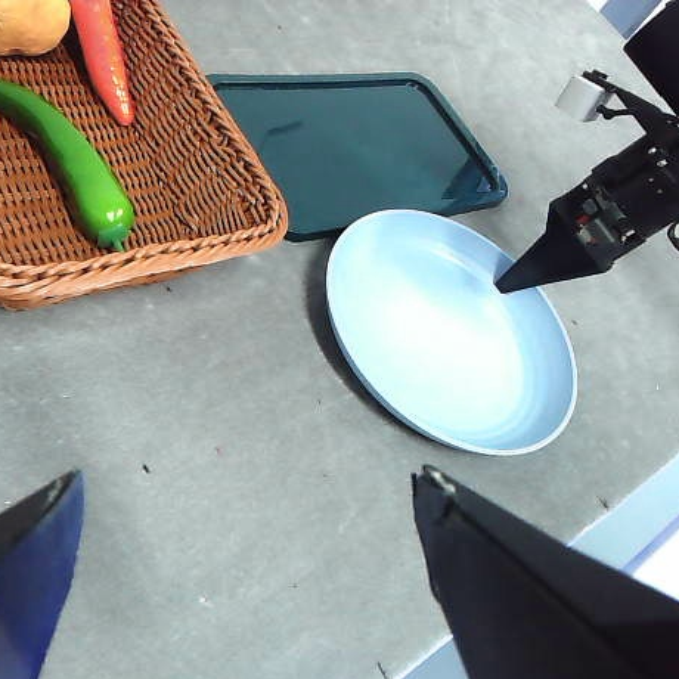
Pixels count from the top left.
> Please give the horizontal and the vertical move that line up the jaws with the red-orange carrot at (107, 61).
Left by 9.6 cm, then up by 9.8 cm.
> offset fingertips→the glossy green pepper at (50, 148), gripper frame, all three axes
Left by 11.8 cm, then up by 4.7 cm, then forward by 29.7 cm.
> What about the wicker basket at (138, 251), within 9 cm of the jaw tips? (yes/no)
No.
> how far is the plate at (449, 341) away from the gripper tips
38.0 cm.
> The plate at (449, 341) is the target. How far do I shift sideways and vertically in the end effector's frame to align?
Right by 14.2 cm, then down by 8.8 cm.
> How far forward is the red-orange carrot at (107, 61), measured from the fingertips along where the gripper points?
37.3 cm.
